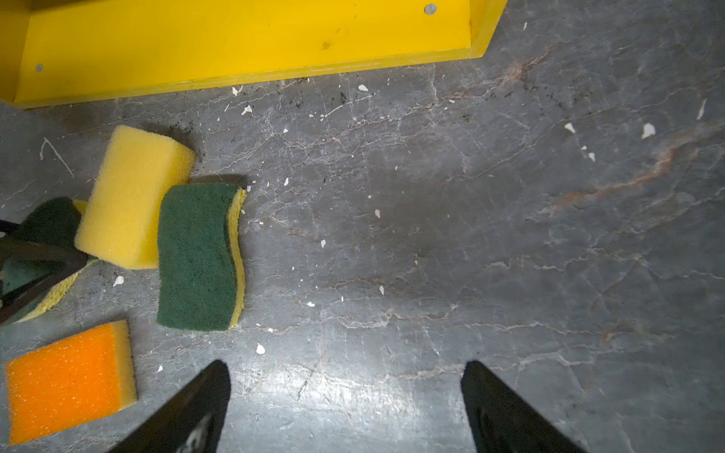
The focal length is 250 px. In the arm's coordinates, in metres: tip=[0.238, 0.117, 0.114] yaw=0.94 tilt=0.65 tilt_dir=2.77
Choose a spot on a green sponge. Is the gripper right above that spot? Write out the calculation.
Green sponge: pixel (200, 257)
Going straight down, the gripper lands at: (370, 318)
Error right in the picture ≈ -0.132 m
Error up in the picture ≈ 0.046 m
Picture right, in the arm's axes = (cos(yaw), sin(yaw)) = (cos(0.94), sin(0.94)) = (0.590, 0.808)
Picture up, in the arm's axes = (-sin(yaw), cos(yaw)) = (-0.808, 0.590)
Move = error right × picture right + error up × picture up = -0.132 × (0.590, 0.808) + 0.046 × (-0.808, 0.590) = (-0.115, -0.080) m
Goal = tip + move = (0.238, 0.117) + (-0.115, -0.080) = (0.123, 0.037) m
Distance to move = √((-0.115)² + (-0.080)²) = 0.140 m
Lined up (within 0.02 m)? 0.140 ≥ 0.02, so no
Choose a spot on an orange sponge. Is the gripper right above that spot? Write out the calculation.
Orange sponge: pixel (71, 382)
Going straight down, the gripper lands at: (370, 318)
Error right in the picture ≈ -0.257 m
Error up in the picture ≈ -0.053 m
Picture right, in the arm's axes = (cos(yaw), sin(yaw)) = (cos(0.94), sin(0.94)) = (0.590, 0.808)
Picture up, in the arm's axes = (-sin(yaw), cos(yaw)) = (-0.808, 0.590)
Move = error right × picture right + error up × picture up = -0.257 × (0.590, 0.808) + (-0.053) × (-0.808, 0.590) = (-0.109, -0.239) m
Goal = tip + move = (0.238, 0.117) + (-0.109, -0.239) = (0.129, -0.122) m
Distance to move = √((-0.109)² + (-0.239)²) = 0.263 m
Lined up (within 0.02 m)? 0.263 ≥ 0.02, so no
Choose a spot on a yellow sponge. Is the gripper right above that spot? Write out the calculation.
Yellow sponge: pixel (147, 162)
Going straight down, the gripper lands at: (370, 318)
Error right in the picture ≈ -0.190 m
Error up in the picture ≈ 0.125 m
Picture right, in the arm's axes = (cos(yaw), sin(yaw)) = (cos(0.94), sin(0.94)) = (0.590, 0.808)
Picture up, in the arm's axes = (-sin(yaw), cos(yaw)) = (-0.808, 0.590)
Move = error right × picture right + error up × picture up = -0.190 × (0.590, 0.808) + 0.125 × (-0.808, 0.590) = (-0.213, -0.080) m
Goal = tip + move = (0.238, 0.117) + (-0.213, -0.080) = (0.025, 0.037) m
Distance to move = √((-0.213)² + (-0.080)²) = 0.228 m
Lined up (within 0.02 m)? 0.228 ≥ 0.02, so no
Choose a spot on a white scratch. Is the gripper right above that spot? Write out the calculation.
White scratch: pixel (648, 131)
Going straight down, the gripper lands at: (370, 318)
Error right in the picture ≈ 0.197 m
Error up in the picture ≈ 0.123 m
Picture right, in the arm's axes = (cos(yaw), sin(yaw)) = (cos(0.94), sin(0.94)) = (0.590, 0.808)
Picture up, in the arm's axes = (-sin(yaw), cos(yaw)) = (-0.808, 0.590)
Move = error right × picture right + error up × picture up = 0.197 × (0.590, 0.808) + 0.123 × (-0.808, 0.590) = (0.017, 0.232) m
Goal = tip + move = (0.238, 0.117) + (0.017, 0.232) = (0.255, 0.349) m
Distance to move = √(0.017² + 0.232²) = 0.233 m
Lined up (within 0.02 m)? 0.233 ≥ 0.02, so no
